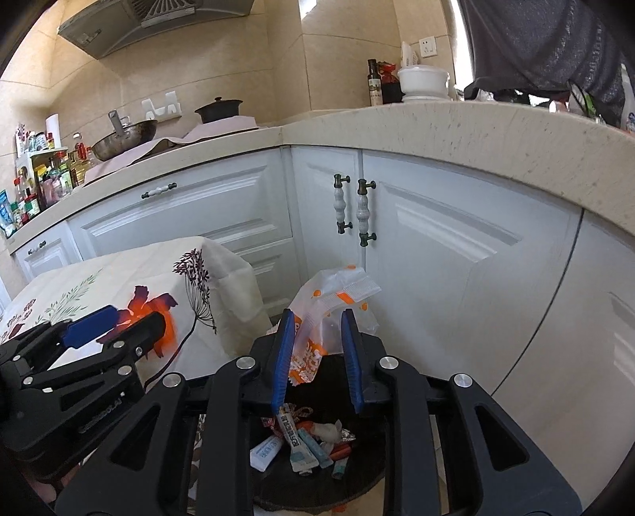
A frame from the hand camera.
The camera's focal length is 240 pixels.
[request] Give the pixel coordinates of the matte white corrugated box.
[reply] I don't see the matte white corrugated box anywhere in the frame.
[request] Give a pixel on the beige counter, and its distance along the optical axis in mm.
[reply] x=437, y=123, 189mm
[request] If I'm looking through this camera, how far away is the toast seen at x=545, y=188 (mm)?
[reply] I can't see the toast here.
